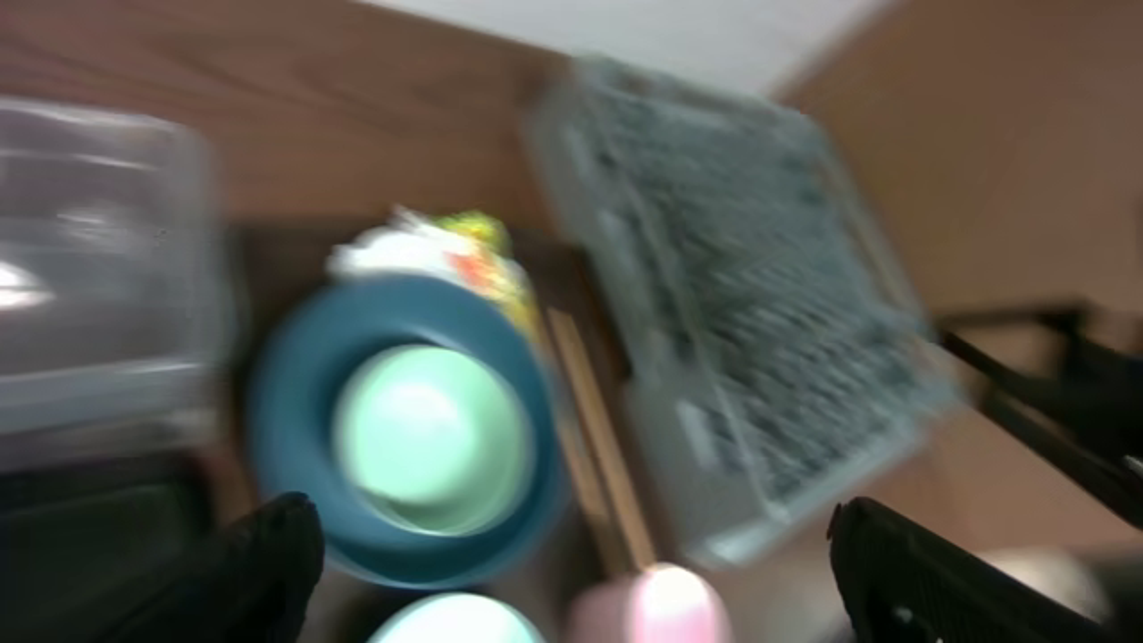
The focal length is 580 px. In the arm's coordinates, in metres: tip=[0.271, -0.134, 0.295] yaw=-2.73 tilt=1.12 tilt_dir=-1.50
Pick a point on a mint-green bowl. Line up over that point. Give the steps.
Mint-green bowl: pixel (434, 454)
Spot straight below the gripper: (243, 628)
Gap right in the image ≈ 0.090 m
Gap up in the image ≈ 0.114 m
Image right, in the arm's axes = (cos(yaw), sin(yaw)) = (cos(-2.73), sin(-2.73)) = (-0.916, -0.400)
Image up, in the arm's axes = (-sin(yaw), cos(yaw)) = (0.400, -0.916)
Move = gap right · image right + gap up · image up = 0.090 · (-0.916, -0.400) + 0.114 · (0.400, -0.916) = (-0.037, -0.140) m
Target = tip + move = (0.271, -0.134) + (-0.037, -0.140) = (0.234, -0.274) m
Length of the move = √((-0.037)² + (-0.140)²) = 0.145 m
Lined up already (within 0.02 m)? 0.145 ≥ 0.02, so no
